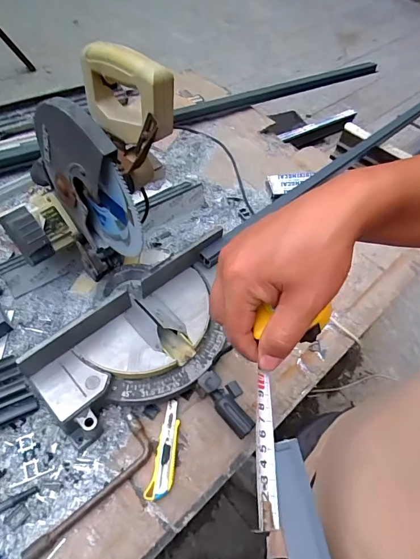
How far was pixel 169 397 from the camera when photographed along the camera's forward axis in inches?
28.00

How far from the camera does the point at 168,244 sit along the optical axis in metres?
0.934

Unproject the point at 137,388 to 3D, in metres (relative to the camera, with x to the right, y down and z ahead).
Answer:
(-0.133, 0.200, 0.700)

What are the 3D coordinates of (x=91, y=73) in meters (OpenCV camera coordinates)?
(-0.177, -0.305, 0.565)

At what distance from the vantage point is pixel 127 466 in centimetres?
67.2

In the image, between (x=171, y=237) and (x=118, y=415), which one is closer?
(x=118, y=415)

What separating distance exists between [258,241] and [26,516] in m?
0.630

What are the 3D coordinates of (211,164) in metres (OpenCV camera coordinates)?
(0.004, -0.340, 1.126)

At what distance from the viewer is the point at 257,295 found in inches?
11.24

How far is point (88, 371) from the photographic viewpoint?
68.5 centimetres

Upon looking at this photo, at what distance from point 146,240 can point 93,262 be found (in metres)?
0.199

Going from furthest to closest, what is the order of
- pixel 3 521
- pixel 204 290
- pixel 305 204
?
pixel 204 290, pixel 3 521, pixel 305 204

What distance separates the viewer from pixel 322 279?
0.275 meters

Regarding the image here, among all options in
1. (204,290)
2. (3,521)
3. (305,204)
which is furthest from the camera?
(204,290)

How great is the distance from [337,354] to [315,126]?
6.702 feet

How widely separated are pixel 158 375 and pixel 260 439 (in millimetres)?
457

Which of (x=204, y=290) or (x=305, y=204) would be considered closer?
(x=305, y=204)

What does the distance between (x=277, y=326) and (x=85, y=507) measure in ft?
1.783

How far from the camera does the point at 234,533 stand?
1224 mm

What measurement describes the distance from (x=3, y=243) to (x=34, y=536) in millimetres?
625

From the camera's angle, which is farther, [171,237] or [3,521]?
[171,237]

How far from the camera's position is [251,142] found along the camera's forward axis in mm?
1220

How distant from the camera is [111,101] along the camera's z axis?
1.929ft
